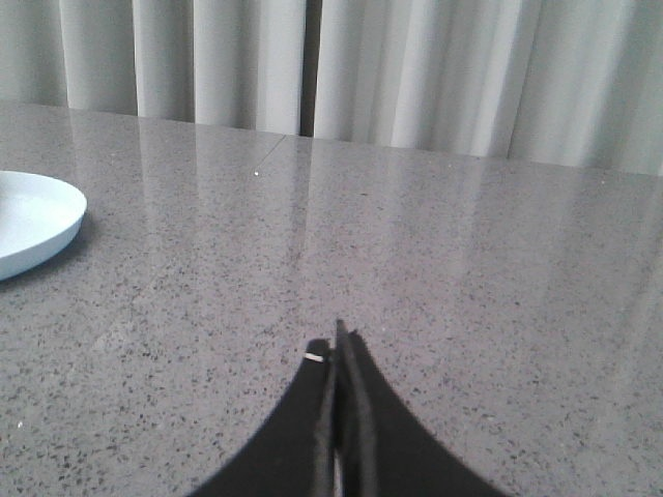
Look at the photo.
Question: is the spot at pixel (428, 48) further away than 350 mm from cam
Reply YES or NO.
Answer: YES

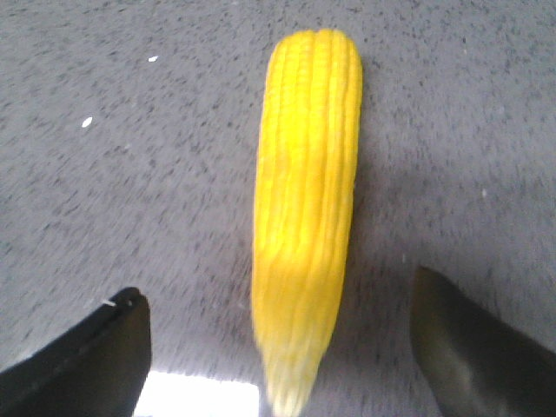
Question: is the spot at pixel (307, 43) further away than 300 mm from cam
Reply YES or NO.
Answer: NO

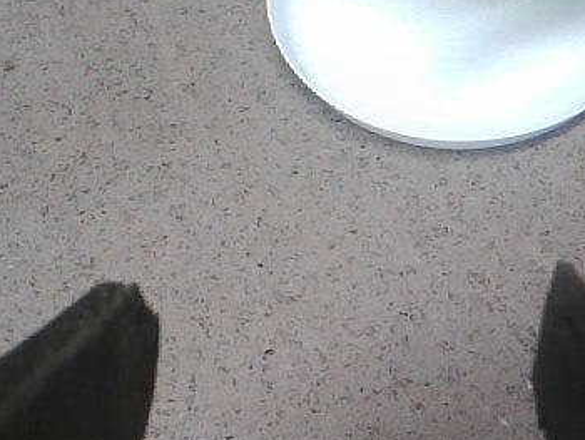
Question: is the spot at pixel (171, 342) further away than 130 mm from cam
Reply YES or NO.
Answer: YES

